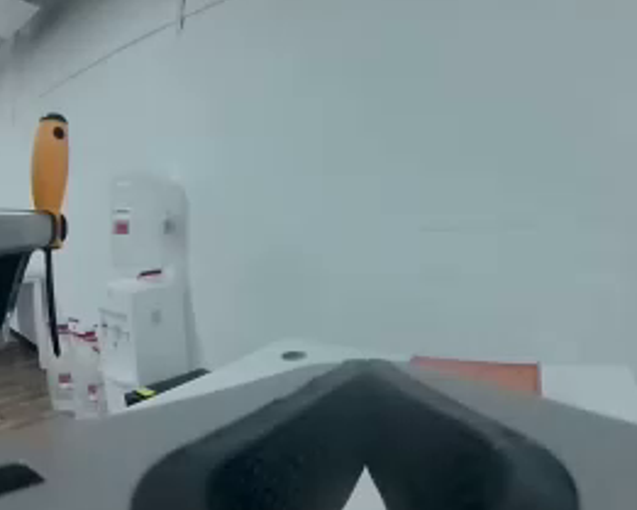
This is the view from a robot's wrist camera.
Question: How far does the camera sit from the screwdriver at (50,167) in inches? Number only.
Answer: 9.5

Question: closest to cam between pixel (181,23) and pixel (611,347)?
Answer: pixel (611,347)

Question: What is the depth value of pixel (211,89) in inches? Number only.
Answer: 60.0

